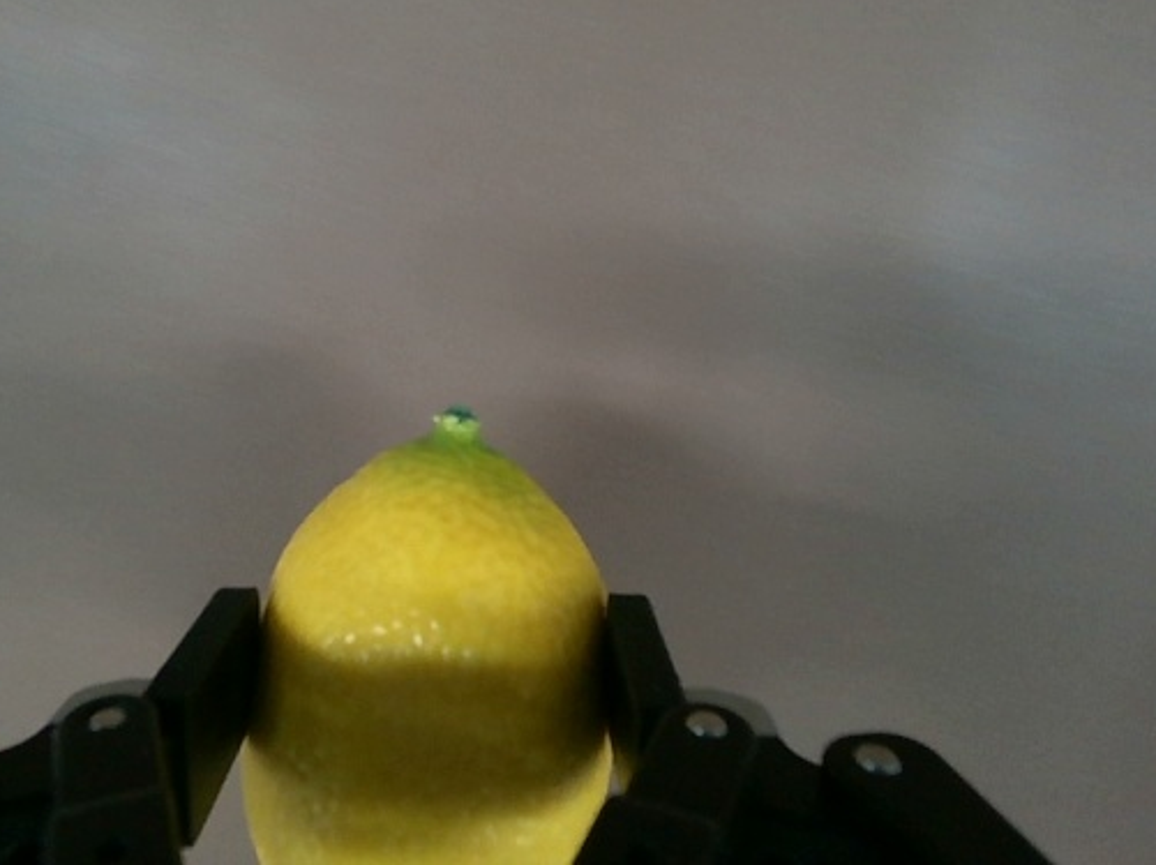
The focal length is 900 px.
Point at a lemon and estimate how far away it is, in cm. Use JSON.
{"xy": [425, 727], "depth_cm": 12.8}
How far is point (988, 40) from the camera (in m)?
0.235
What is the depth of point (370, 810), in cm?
12.7
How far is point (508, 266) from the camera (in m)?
0.242
